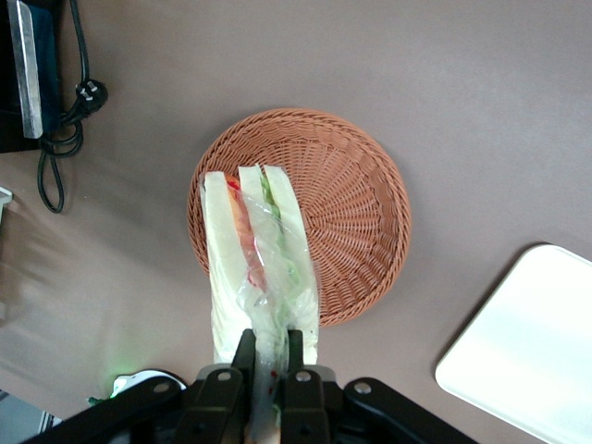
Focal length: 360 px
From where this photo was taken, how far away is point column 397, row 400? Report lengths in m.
0.102
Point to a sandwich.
column 259, row 264
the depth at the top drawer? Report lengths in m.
not found
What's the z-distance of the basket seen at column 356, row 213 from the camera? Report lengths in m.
0.482
